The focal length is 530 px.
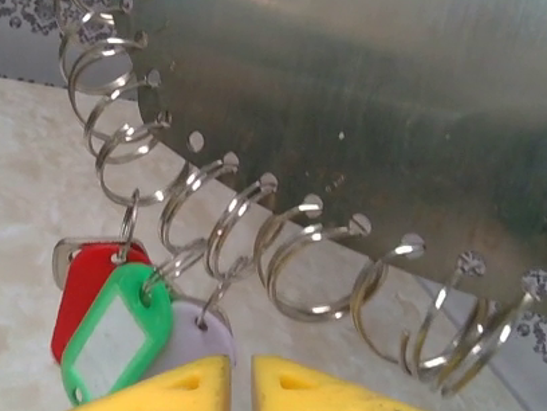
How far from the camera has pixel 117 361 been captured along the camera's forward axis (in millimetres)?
119

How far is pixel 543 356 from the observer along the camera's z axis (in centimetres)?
60.2

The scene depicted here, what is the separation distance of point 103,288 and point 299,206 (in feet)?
0.18

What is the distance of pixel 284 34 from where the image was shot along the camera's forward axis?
0.10 metres

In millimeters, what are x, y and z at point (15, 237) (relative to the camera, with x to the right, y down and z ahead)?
(-206, 25, 409)

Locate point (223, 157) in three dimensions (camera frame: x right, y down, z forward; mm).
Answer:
(-10, -10, 107)

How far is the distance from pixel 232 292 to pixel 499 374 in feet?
1.07

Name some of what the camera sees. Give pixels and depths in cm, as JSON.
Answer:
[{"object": "lilac tag", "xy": [200, 335], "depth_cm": 11.3}, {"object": "red key", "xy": [86, 304], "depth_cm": 12.9}, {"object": "green tag", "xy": [117, 335], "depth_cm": 11.8}]

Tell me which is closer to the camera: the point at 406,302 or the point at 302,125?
the point at 302,125

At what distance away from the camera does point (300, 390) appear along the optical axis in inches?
3.08

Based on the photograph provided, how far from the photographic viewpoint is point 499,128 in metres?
0.08

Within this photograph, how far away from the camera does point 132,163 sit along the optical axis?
0.57m

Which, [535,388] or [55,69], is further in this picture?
[55,69]

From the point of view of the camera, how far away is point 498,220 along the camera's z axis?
82mm

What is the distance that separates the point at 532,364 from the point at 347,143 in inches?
24.08

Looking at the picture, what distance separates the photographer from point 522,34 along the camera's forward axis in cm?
7.8

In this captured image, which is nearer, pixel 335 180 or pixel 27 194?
pixel 335 180

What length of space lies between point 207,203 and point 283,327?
6.61 inches
